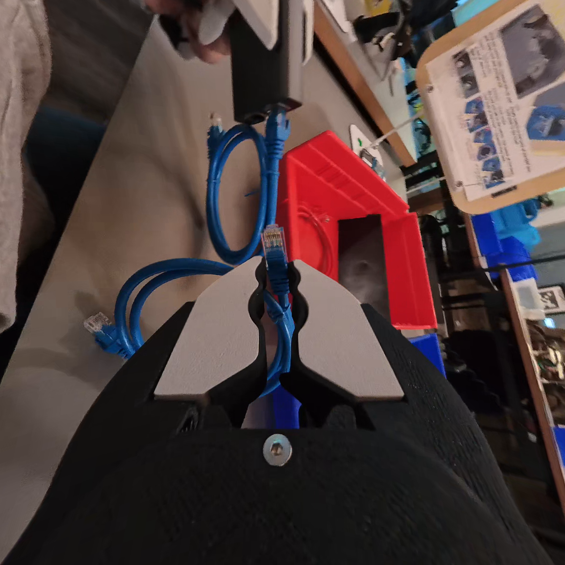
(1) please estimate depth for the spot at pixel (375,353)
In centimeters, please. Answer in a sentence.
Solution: The camera sees the spot at pixel (375,353) at a depth of 7.6 cm.
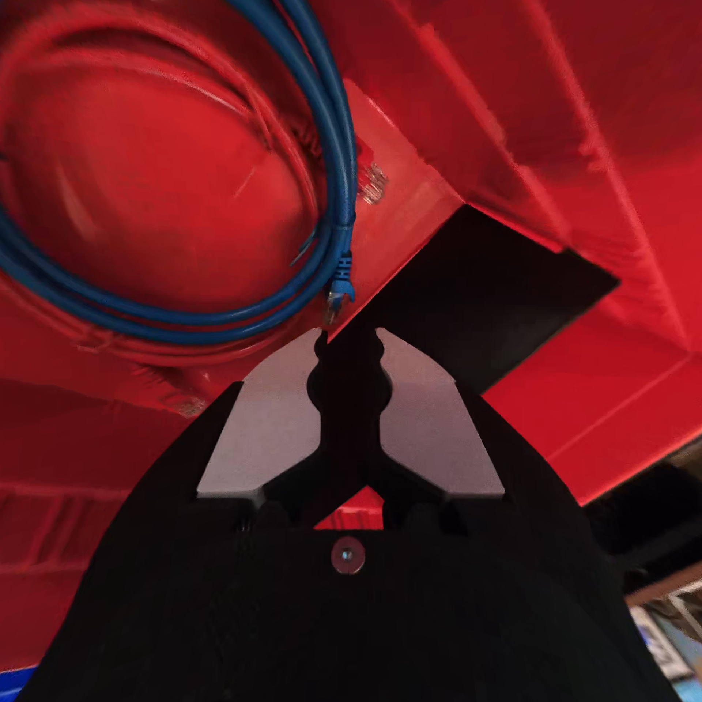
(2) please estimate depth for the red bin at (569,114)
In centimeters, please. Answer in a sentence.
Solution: The camera sees the red bin at (569,114) at a depth of 6.4 cm.
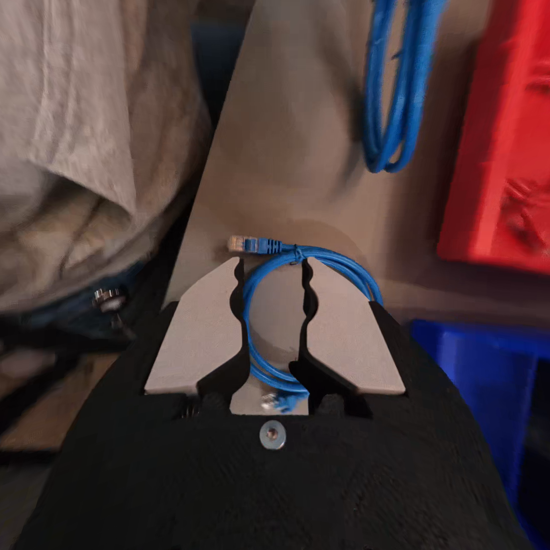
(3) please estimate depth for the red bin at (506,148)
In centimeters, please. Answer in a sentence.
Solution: The camera sees the red bin at (506,148) at a depth of 14.7 cm.
